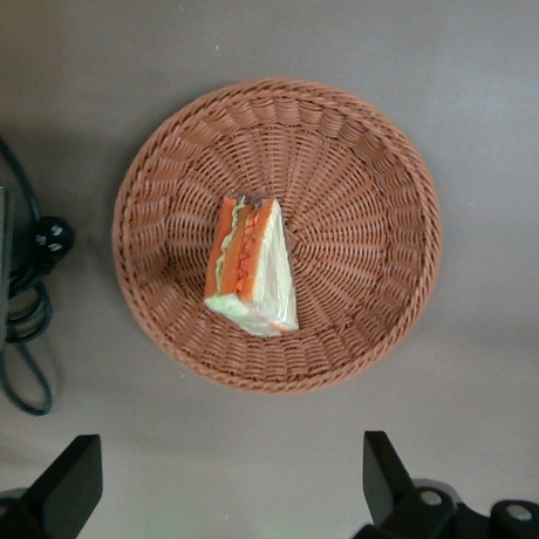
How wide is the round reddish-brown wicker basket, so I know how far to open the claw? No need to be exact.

11 inches

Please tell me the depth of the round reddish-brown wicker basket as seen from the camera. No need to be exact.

16 inches

